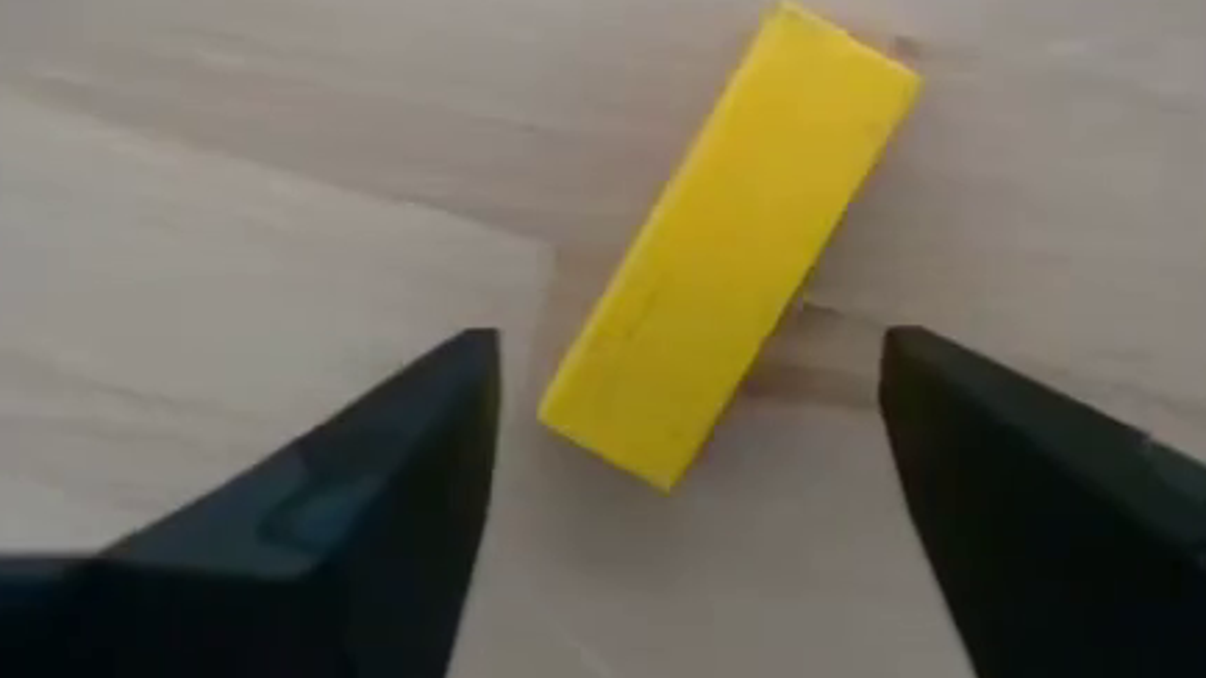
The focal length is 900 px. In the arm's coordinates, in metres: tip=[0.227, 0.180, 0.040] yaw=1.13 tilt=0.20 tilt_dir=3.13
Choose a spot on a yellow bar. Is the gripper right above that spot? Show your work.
Yellow bar: at (729, 251)
Going straight down, the gripper lands at: (714, 325)
Error right in the image ≈ 0.002 m
Error up in the image ≈ 0.011 m
Image right, in the arm's axes = (cos(yaw), sin(yaw)) = (cos(1.13), sin(1.13)) = (0.427, 0.904)
Image up, in the arm's axes = (-sin(yaw), cos(yaw)) = (-0.904, 0.427)
Move = error right * image right + error up * image up = 0.002 * (0.427, 0.904) + 0.011 * (-0.904, 0.427) = (-0.009, 0.007) m
New position = tip + move = (0.227, 0.180) + (-0.009, 0.007) = (0.218, 0.187) m
Length of the move = sqrt((-0.009)^2 + 0.007^2) = 0.011 m
Lined up (within 0.02 m)? 0.011 < 0.02, so yes
